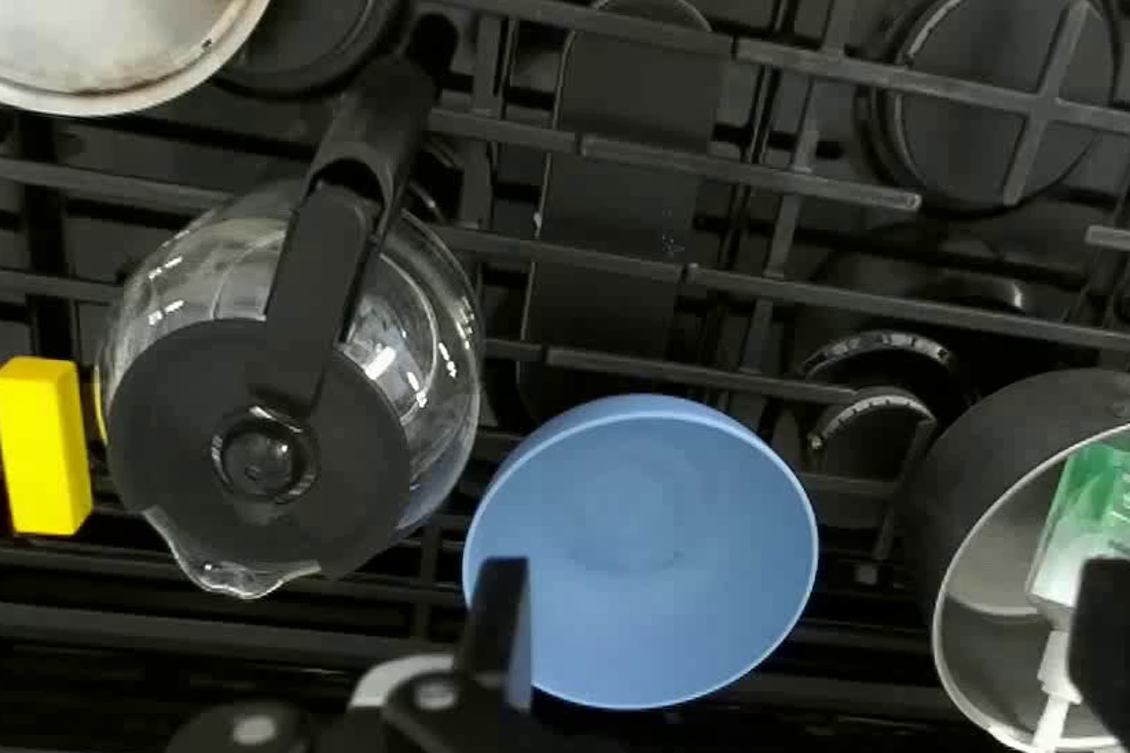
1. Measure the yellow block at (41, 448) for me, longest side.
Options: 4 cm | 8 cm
8 cm
